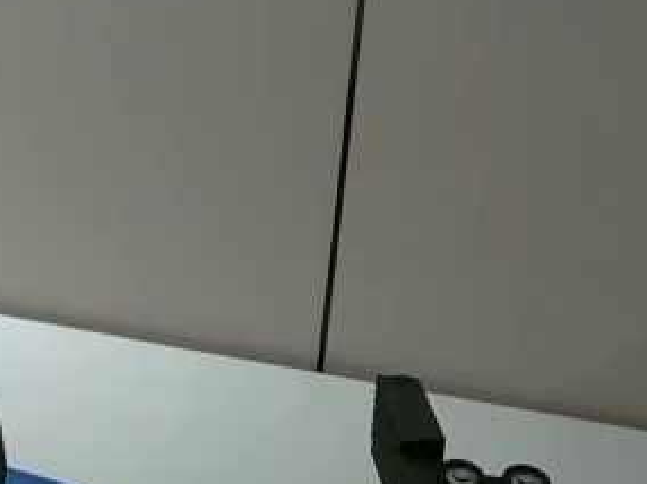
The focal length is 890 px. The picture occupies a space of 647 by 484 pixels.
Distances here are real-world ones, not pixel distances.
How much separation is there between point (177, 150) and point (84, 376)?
0.499 feet

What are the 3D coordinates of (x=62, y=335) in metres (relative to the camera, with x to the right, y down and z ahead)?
(-0.173, 0.063, 0.577)

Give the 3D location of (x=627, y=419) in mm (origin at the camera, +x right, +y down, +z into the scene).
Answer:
(176, 104, 572)

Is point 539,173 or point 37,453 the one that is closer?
point 37,453

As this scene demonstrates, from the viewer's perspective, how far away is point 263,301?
574 mm

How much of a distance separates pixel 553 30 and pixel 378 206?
13.5 cm

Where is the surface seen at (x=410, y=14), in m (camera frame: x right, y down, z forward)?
(0.045, -0.122, 0.486)

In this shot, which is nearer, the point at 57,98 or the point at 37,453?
the point at 37,453

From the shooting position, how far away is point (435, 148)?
51.6cm

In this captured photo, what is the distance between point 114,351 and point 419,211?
0.212 meters

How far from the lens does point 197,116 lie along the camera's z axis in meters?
0.526

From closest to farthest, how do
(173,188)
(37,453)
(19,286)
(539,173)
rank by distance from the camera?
(37,453), (539,173), (173,188), (19,286)

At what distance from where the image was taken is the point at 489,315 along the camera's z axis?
1.822ft

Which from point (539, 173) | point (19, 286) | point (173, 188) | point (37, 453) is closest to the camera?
point (37, 453)

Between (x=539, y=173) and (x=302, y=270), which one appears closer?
(x=539, y=173)

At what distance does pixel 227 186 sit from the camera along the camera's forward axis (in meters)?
0.543

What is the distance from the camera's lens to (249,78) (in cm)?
51.2

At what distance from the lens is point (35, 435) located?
1.608 ft

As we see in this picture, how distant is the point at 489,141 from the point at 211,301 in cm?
20.0

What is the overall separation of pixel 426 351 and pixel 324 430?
0.284 ft

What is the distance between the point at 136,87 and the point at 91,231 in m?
0.106

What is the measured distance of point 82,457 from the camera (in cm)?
48.1

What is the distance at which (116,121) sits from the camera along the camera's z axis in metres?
0.535
